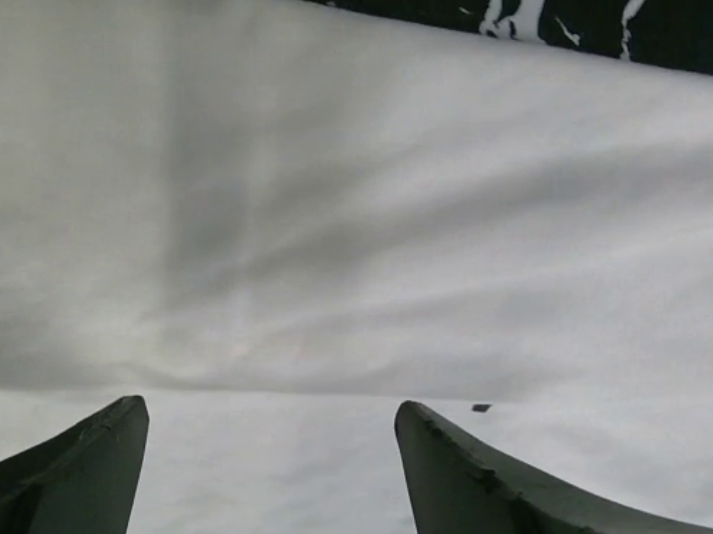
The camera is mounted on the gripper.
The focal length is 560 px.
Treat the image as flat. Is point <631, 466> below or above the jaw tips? below
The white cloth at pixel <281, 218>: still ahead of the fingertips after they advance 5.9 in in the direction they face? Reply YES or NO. NO
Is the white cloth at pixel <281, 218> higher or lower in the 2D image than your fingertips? higher
